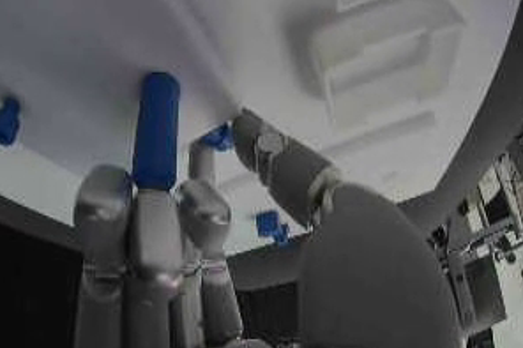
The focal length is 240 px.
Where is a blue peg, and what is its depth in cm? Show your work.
Position in the image: (156, 128)
Edges: (152, 188), (163, 72)
Span in the image = sqrt((163 - 152)^2 + (188 - 72)^2) = 117 px
Actual span ≈ 4.2 cm
Depth = focal length * actual span / span in the image = 240 * 4.2 / 117 = 8.6 cm
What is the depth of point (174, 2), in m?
0.072
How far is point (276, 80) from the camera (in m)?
0.115
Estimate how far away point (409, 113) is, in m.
0.137
